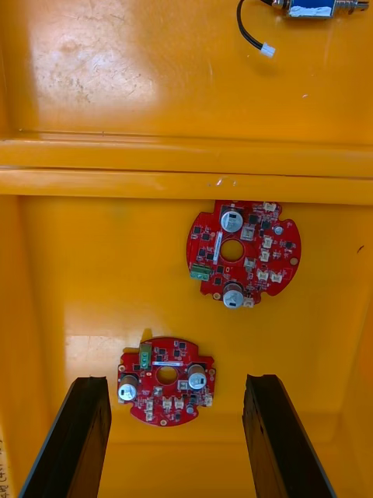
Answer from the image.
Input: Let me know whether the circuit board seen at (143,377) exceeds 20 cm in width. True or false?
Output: False.
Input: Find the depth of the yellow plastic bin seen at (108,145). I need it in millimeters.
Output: 169 mm.
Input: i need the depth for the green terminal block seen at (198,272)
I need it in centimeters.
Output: 24.4 cm.
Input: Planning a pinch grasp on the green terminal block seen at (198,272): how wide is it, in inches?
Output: 0.6 in.
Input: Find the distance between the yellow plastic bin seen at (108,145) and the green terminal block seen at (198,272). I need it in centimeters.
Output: 12.1 cm.
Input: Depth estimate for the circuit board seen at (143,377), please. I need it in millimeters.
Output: 283 mm.
